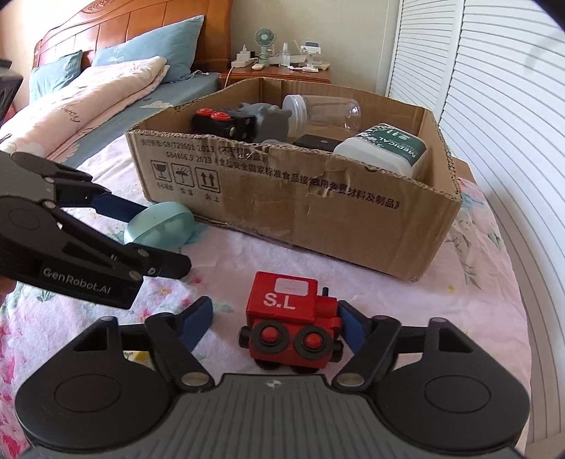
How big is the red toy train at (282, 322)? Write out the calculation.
Physical size ≈ 4.6 cm
Edges: (246, 317), (340, 332)
Size in the image = sqrt((340 - 246)^2 + (332 - 317)^2) = 95 px
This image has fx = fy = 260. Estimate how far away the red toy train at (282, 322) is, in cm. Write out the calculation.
Depth = focal length * physical size / size in the image = 260 * 4.6 / 95 = 12.6 cm
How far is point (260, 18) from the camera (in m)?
1.004
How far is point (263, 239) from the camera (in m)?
0.200
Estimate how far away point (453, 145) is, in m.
0.500
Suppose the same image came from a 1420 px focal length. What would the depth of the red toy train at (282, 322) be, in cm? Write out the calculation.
Depth = focal length * physical size / size in the image = 1420 * 4.6 / 95 = 68.8 cm
